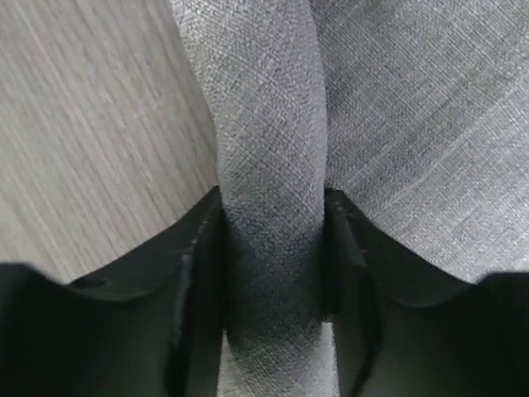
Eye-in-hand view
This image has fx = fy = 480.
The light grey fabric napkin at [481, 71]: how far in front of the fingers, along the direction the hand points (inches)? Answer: 1.1 in.
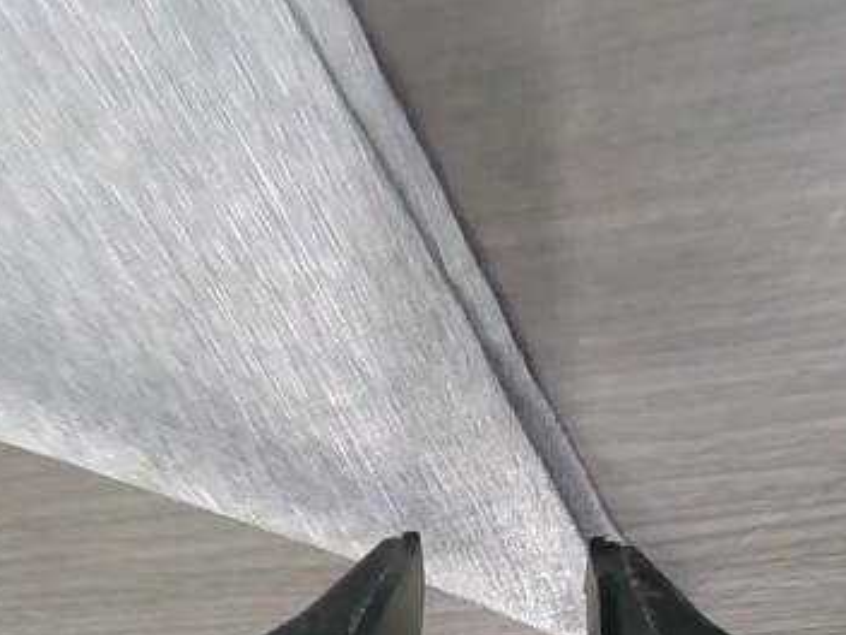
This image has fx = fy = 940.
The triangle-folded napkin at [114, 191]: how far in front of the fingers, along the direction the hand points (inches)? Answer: 2.8 in.
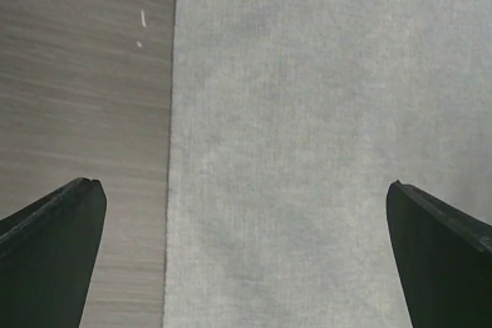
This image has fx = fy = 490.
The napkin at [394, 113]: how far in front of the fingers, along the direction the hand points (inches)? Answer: 7.4 in.
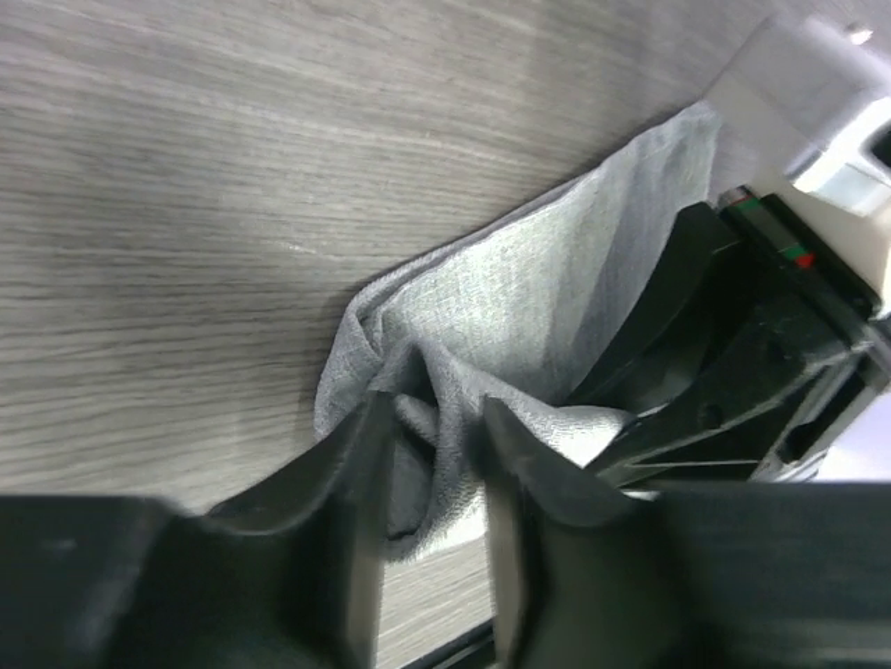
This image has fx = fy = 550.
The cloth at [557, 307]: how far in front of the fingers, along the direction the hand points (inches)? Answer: 2.6 in.
